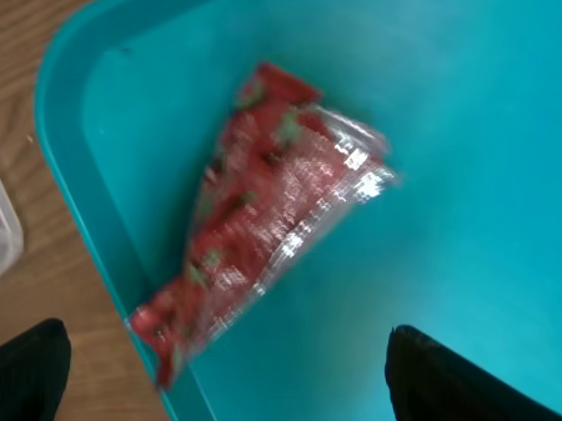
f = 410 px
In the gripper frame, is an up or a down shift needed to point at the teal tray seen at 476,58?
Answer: It's up.
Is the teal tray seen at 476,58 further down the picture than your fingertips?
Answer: No.
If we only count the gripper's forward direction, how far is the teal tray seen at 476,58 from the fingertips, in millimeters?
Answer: The teal tray seen at 476,58 is 89 millimeters ahead.
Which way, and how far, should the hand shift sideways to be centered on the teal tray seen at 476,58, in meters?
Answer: Maybe 0.093 meters to the right.
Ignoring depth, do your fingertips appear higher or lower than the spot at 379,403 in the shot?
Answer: In the shot, the fingertips appear higher than the spot at 379,403.
